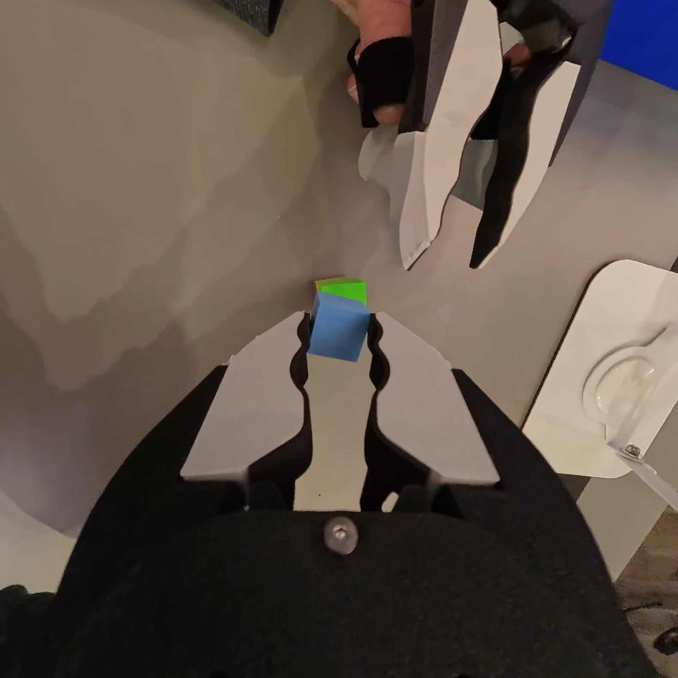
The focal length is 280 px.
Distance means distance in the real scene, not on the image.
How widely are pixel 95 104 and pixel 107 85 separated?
0.046 ft

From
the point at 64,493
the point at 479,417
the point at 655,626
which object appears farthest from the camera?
the point at 655,626

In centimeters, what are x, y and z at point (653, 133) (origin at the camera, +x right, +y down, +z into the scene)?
(25.1, -16.4, 22.7)

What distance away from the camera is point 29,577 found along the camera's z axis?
0.919ft

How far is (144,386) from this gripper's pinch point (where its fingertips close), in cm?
19.7

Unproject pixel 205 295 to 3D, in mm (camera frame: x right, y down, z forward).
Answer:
(-105, -34, 224)

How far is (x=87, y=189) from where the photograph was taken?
0.636 ft

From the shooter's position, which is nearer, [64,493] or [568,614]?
[568,614]

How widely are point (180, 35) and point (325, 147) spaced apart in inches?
4.15

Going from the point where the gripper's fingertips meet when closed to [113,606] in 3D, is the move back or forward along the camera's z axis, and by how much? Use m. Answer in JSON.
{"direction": "back", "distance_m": 0.102}

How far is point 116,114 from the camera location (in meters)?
0.184

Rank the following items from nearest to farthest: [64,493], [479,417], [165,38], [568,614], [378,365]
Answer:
1. [568,614]
2. [479,417]
3. [378,365]
4. [165,38]
5. [64,493]

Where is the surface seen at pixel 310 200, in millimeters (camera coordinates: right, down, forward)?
(-22, -104, 213)

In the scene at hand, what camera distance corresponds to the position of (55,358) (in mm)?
223

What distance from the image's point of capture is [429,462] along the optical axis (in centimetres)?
6.5

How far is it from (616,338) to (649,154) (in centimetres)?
15.6

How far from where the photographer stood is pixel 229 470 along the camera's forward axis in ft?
0.206

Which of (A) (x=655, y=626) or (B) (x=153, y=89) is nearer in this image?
(B) (x=153, y=89)

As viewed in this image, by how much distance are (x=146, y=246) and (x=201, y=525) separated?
221 millimetres

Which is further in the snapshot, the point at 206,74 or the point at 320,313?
the point at 206,74

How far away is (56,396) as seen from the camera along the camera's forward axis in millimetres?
232

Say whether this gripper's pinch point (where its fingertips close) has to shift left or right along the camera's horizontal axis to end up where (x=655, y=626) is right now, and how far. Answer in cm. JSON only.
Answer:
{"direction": "right", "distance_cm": 205.8}

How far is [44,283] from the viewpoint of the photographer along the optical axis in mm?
207

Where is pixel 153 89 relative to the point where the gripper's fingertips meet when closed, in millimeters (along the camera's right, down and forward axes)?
(-120, -150, 39)

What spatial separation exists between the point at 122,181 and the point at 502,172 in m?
0.238

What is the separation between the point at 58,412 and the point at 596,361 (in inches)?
19.35

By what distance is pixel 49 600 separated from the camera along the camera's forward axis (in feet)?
0.699
